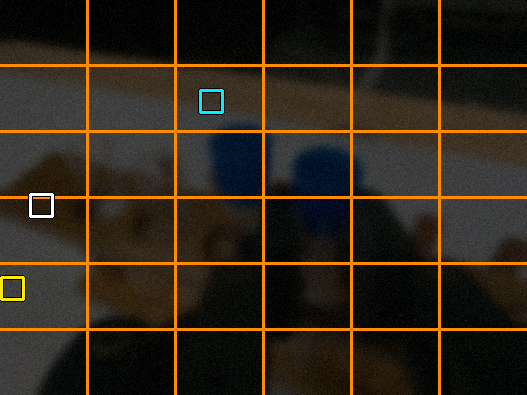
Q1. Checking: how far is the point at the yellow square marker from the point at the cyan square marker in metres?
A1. Between the point at the yellow square marker and the point at the cyan square marker, the distance is 0.241 metres.

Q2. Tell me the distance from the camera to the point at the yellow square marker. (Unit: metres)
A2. The scene depth at the point at the yellow square marker is 0.223 metres.

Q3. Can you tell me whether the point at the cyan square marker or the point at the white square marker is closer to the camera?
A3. Between the point at the white square marker and the point at the cyan square marker, the nearer to the camera turns out to be the point at the white square marker.

